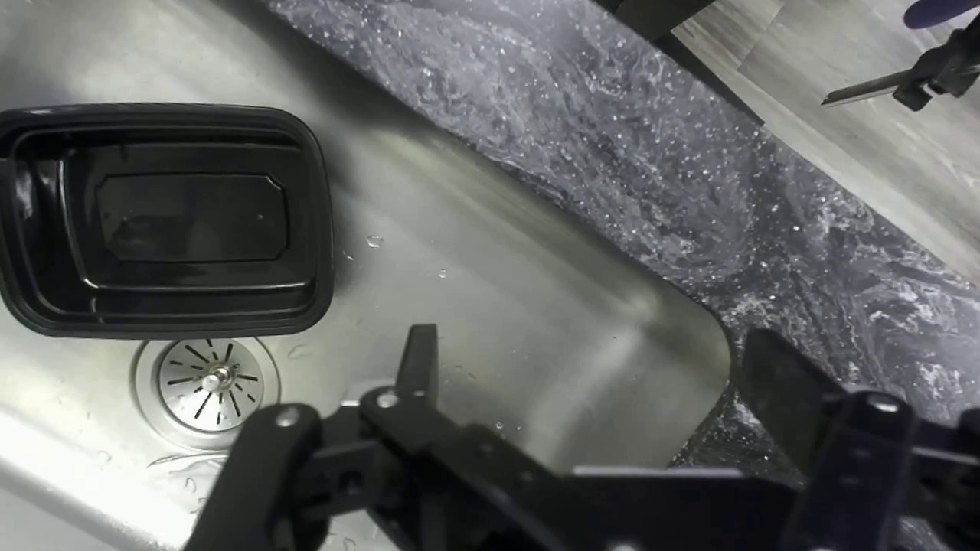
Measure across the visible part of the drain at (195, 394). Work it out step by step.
Physical size ~ 10.6 cm
Endpoints: (135, 394), (278, 394)
Size in the image = 278 - 135 = 143 px
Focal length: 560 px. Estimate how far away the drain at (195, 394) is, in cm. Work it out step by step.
Depth = focal length * physical size / size in the image = 560 * 10.6 / 143 = 41.5 cm
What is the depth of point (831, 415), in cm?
12.1
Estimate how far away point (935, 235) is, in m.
1.168
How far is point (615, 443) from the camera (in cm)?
40.8
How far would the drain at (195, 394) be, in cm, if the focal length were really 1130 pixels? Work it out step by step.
Depth = focal length * physical size / size in the image = 1130 * 10.6 / 143 = 83.8 cm
